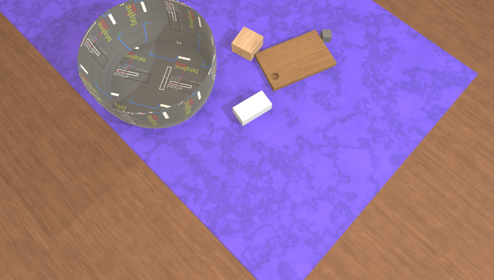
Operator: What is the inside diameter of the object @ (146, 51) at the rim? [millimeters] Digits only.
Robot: 253
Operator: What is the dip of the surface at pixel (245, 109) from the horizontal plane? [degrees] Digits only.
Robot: 0
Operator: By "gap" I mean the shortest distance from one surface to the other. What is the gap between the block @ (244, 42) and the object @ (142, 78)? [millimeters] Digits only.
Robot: 52
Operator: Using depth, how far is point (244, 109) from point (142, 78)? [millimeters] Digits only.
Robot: 241
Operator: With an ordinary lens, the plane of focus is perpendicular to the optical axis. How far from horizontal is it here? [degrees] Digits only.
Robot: 20
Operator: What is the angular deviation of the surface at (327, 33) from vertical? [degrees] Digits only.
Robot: 89
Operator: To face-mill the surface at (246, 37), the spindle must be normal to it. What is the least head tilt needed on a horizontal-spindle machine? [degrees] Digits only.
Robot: 90
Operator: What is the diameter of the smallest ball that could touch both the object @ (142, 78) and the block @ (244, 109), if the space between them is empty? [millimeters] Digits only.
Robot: 54
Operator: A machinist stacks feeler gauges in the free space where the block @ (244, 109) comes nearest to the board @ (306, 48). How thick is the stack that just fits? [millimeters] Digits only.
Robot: 27
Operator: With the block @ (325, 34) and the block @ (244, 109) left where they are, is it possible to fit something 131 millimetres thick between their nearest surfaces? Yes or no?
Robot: yes
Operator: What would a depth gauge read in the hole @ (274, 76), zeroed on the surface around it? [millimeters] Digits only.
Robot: 7
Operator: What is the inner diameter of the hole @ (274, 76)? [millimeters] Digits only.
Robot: 18
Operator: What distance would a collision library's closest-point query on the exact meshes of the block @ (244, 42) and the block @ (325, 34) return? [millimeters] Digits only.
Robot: 135
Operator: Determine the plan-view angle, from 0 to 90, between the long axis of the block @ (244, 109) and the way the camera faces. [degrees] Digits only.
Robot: 56
